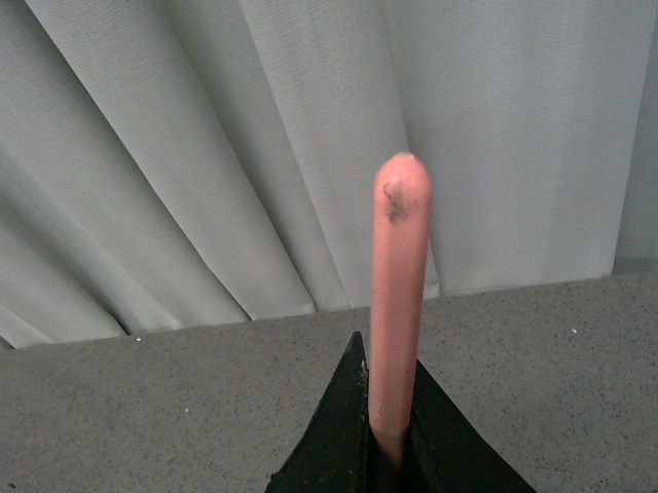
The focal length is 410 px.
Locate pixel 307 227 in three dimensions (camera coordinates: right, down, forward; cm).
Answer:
(-2.1, -2.4, 40.3)

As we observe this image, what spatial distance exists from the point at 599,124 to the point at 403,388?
1.015ft

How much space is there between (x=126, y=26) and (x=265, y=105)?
10.5 centimetres

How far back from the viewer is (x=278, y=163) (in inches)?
14.18

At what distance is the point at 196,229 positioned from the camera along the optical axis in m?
0.368

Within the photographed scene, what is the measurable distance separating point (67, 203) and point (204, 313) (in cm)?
18.8

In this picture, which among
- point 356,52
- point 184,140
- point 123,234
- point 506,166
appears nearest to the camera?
point 356,52

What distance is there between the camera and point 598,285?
39.4cm

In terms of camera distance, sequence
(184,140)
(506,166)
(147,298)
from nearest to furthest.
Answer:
(184,140)
(506,166)
(147,298)

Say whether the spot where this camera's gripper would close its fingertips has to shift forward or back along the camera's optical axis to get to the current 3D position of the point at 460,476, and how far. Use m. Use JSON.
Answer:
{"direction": "back", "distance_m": 0.042}

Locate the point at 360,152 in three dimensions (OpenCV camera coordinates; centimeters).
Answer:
(2.4, -7.5, 31.0)

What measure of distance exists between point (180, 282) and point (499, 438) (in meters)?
0.344

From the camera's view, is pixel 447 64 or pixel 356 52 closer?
pixel 356 52

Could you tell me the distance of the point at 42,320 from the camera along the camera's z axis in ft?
1.744

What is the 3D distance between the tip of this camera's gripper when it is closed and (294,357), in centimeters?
35.4

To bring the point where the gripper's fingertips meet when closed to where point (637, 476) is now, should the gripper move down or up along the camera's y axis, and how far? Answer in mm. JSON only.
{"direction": "down", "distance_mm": 135}

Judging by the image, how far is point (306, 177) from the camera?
0.324 metres

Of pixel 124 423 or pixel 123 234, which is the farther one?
pixel 124 423

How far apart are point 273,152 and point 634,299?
35.4 cm

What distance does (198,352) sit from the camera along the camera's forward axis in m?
0.483

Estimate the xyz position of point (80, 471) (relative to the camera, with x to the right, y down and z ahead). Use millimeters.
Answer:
(-257, 228, 419)

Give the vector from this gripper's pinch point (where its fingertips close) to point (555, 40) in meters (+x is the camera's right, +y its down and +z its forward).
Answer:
(0.135, -0.156, 0.156)

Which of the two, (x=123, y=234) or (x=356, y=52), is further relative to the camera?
(x=123, y=234)

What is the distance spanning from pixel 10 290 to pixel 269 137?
38.9cm

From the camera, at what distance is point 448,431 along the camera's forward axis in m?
0.066

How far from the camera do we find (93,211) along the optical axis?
1.247 feet

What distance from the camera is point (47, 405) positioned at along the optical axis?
0.496m
